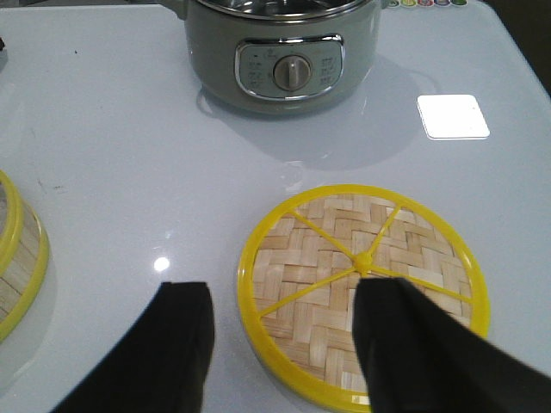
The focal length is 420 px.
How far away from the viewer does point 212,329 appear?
0.107m

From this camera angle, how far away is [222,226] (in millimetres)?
442

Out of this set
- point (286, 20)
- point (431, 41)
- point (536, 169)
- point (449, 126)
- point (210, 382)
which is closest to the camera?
point (210, 382)

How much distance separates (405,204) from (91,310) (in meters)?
0.316

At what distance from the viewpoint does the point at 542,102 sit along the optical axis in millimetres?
560

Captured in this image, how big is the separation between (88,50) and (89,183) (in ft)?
0.876

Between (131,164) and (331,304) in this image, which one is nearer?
(331,304)

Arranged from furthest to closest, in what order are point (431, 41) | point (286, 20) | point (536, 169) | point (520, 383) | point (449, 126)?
1. point (431, 41)
2. point (449, 126)
3. point (536, 169)
4. point (286, 20)
5. point (520, 383)

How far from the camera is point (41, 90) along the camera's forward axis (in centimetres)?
57.8

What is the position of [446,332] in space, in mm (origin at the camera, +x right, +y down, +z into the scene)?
(33, 26, 82)

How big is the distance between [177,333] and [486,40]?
0.711m

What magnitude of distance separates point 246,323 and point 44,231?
231 millimetres

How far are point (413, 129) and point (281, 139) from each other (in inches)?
6.54

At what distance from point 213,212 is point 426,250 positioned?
0.216m

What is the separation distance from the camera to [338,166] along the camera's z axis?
49.3 cm

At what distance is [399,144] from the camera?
514mm

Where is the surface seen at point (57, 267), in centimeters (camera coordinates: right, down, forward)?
(-20.8, 6.8, 41.2)

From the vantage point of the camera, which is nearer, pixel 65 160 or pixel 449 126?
pixel 65 160

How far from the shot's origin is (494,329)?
0.374 m

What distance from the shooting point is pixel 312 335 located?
0.341 meters

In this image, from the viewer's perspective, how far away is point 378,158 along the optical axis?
0.500 meters

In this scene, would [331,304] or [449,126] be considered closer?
[331,304]

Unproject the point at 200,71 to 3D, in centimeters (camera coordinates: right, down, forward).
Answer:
(-8.9, -15.4, 52.3)
